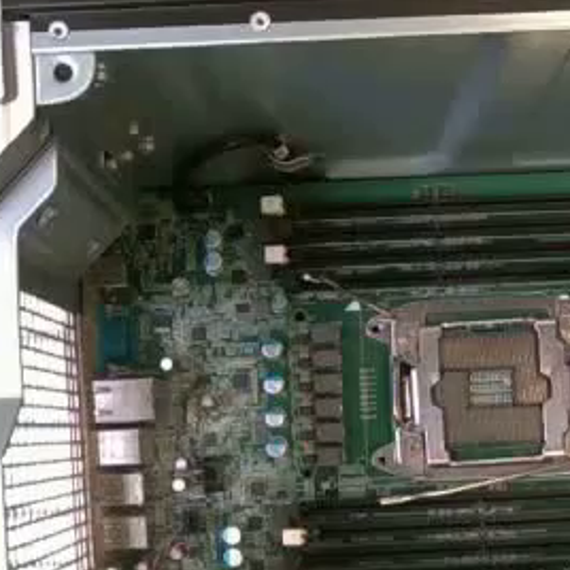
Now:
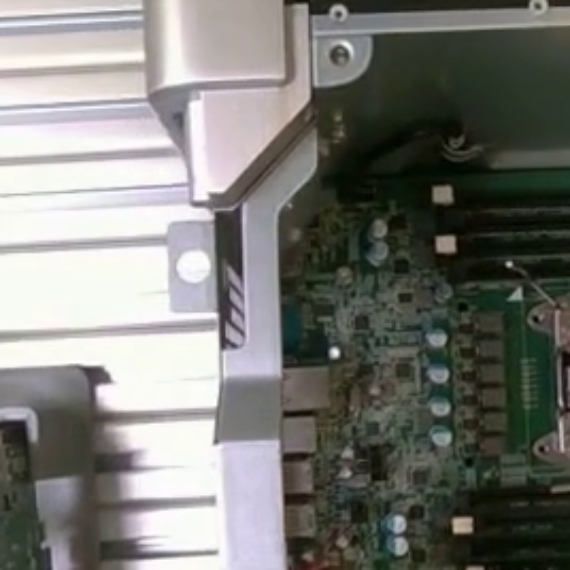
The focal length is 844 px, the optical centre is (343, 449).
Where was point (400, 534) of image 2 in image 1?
[235, 546]
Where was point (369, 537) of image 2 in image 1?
[207, 548]
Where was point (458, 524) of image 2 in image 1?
[289, 536]
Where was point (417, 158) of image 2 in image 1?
[253, 168]
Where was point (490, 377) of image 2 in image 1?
[327, 387]
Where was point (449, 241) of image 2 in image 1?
[279, 251]
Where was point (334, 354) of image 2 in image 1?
[167, 365]
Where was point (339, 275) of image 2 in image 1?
[175, 286]
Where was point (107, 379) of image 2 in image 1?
out of view
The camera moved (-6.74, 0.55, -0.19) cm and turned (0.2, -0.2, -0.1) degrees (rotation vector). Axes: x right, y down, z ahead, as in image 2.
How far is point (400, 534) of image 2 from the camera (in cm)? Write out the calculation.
Match in image 1: (235, 546)
Lens distortion: small
Corrected for the turn = (235, 546) rotated by (-0.2, 0.2, 0.1) degrees = (238, 549)
Parallax in x = 238 - 400 = -162 px
Pixels from centre = 238 - 343 = -105 px
Depth = (focal length * move right - pixels from centre * move ahead) / parallax = (844 * (-6.74) - (-105) * (-0.19)) / (-162) = (-5688.56 - 19.95) / (-162) = -5708.51 / (-162) = 35.2 cm
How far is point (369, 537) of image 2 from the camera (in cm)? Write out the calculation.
Match in image 1: (207, 548)
Lens distortion: small
Corrected for the turn = (207, 548) rotated by (-0.2, 0.2, 0.1) degrees = (210, 551)
Parallax in x = 210 - 369 = -159 px
Pixels from centre = 210 - 343 = -133 px
Depth = (focal length * move right - pixels from centre * move ahead) / parallax = (844 * (-6.74) - (-133) * (-0.19)) / (-159) = (-5688.56 - 25.27) / (-159) = -5713.83 / (-159) = 35.9 cm
